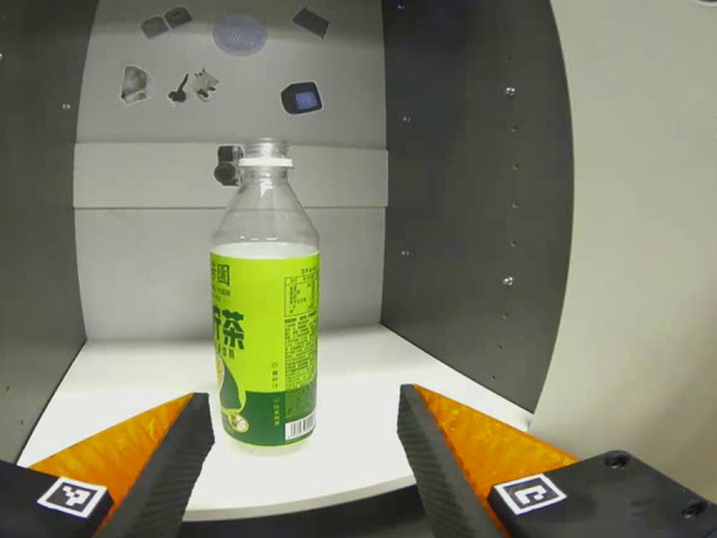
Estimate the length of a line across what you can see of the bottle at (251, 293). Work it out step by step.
True span ≈ 5.7 cm
Edge pixels: (212, 293), (317, 293)
Apparent span = 317 - 212 = 105 px
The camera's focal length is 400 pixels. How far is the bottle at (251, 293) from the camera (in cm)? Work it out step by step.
Depth = focal length × true span / apparent span = 400 × 5.7 / 105 = 21.7 cm
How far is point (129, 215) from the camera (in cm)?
39.3
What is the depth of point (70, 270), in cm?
35.7
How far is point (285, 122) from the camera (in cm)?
44.5
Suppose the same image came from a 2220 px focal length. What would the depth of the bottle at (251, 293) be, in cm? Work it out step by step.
Depth = focal length × true span / apparent span = 2220 × 5.7 / 105 = 120.5 cm
